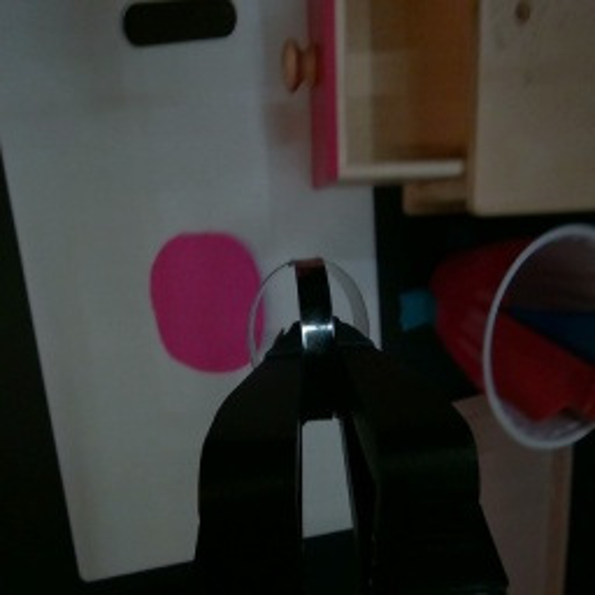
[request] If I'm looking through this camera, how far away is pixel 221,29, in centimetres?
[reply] 27 centimetres.
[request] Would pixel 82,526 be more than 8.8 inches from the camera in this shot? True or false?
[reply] True.
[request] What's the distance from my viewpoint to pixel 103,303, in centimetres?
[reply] 28 centimetres.
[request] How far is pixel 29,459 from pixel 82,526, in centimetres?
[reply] 6 centimetres.
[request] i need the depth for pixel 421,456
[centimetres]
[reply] 7 centimetres.
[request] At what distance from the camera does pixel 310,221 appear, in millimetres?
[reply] 291 millimetres.
